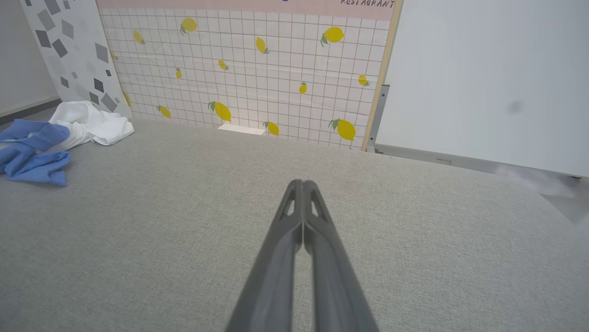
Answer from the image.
Input: depth of pixel [257, 153]
(in inches) Just the number.
Output: 17.8
Input: Is pixel [177, 160] or is pixel [43, 257] the farther one from the camera?
Output: pixel [177, 160]
Input: Estimate the real-world distance between pixel [216, 24] and pixel [450, 175]. (in inches) Just the number.
Output: 37.8
Input: depth of pixel [546, 219]
(in inches) Just the number.
Output: 13.9
Input: How far does the camera sit from pixel [216, 24] in inches? Just the number.
Output: 35.2
Input: What is the direct line distance between pixel [43, 257] and pixel [226, 84] in inches? Just the number.
Output: 35.3
